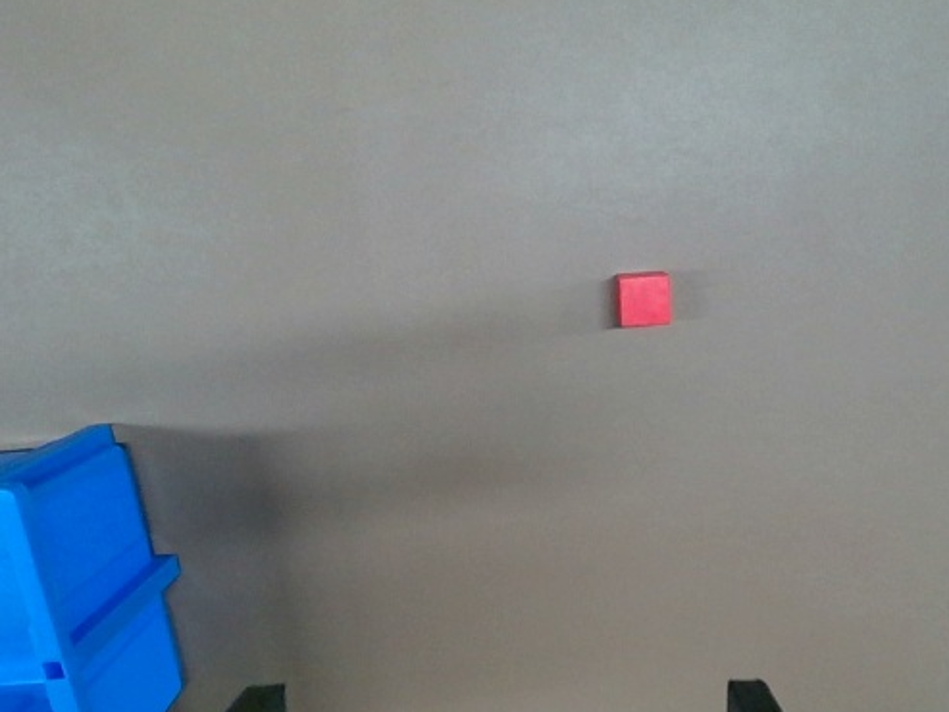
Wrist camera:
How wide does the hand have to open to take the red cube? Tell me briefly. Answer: Maybe 3.9 cm.
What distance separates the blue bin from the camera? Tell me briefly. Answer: The camera is 45.9 cm from the blue bin.
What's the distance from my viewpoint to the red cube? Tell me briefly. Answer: 52.3 cm or so.
